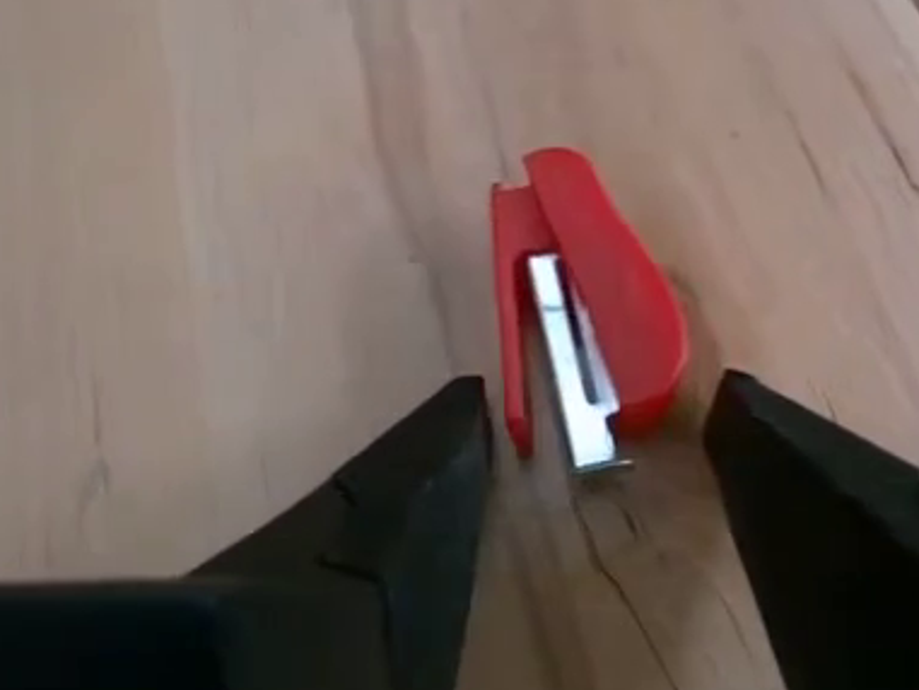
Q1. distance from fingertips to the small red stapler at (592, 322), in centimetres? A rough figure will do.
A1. 2

